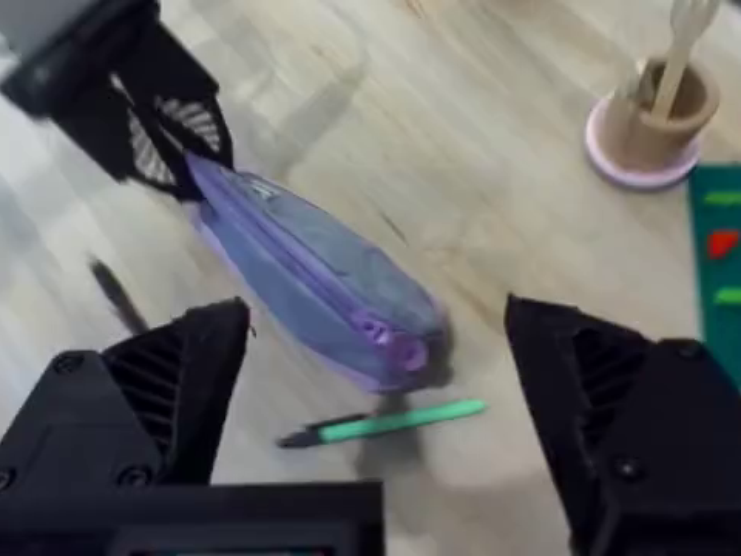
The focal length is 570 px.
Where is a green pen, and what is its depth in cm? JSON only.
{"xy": [358, 425], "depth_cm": 38.6}
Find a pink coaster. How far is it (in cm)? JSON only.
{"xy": [636, 179], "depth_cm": 39.3}
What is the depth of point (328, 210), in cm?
44.3
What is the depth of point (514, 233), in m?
0.413
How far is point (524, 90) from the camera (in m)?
0.445
